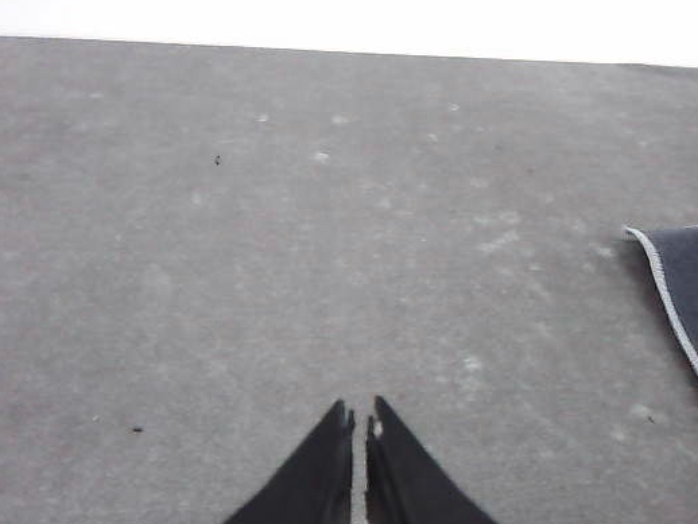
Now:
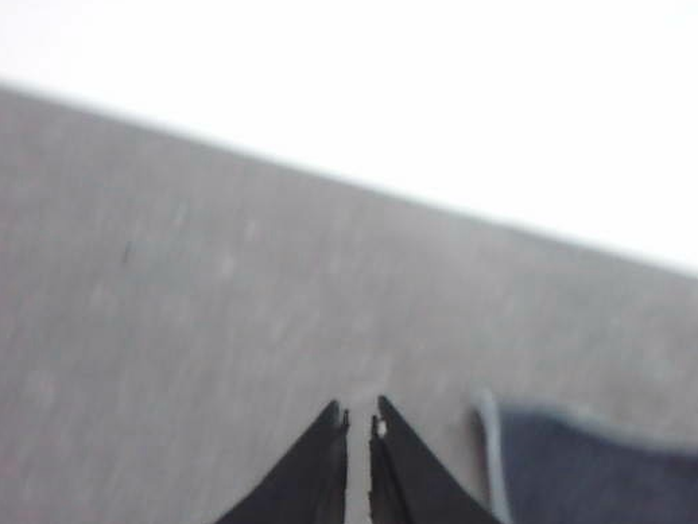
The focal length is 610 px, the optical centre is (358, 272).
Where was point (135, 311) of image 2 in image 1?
[236, 208]
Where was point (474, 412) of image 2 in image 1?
[629, 245]
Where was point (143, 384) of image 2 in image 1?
[257, 270]
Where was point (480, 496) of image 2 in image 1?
[650, 325]
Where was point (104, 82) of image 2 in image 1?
[163, 6]
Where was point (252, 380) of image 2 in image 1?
[368, 252]
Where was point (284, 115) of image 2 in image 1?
out of view
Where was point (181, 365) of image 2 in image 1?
[292, 249]
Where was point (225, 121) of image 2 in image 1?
[291, 17]
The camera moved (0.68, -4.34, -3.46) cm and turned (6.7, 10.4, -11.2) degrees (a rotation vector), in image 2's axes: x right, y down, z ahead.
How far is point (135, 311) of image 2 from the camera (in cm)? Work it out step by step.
Same point in image 1: (236, 208)
Lens distortion: small
Without the rotation = (236, 208) rotated by (-6.7, -10.4, 11.2) degrees = (126, 243)
Disparity in y = 243 - 311 = -68 px
Pixels from centre = 243 - 272 = -29 px
Depth = (focal length * move down - pixels from centre * move ahead) / disparity = (610 * (-4.34) - (-29) * (-3.46)) / (-68) = (-2647.4 - 100.34) / (-68) = -2747.74 / (-68) = 40.4 cm
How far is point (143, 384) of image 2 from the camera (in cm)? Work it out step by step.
Same point in image 1: (257, 270)
Lens distortion: small
Without the rotation = (257, 270) rotated by (-6.7, -10.4, 11.2) degrees = (134, 311)
Disparity in y = 311 - 384 = -73 px
Pixels from centre = 311 - 272 = 39 px
Depth = (focal length * move down - pixels from centre * move ahead) / disparity = (610 * (-4.34) - 39 * (-3.46)) / (-73) = (-2647.4 - (-134.94)) / (-73) = -2512.46 / (-73) = 34.4 cm
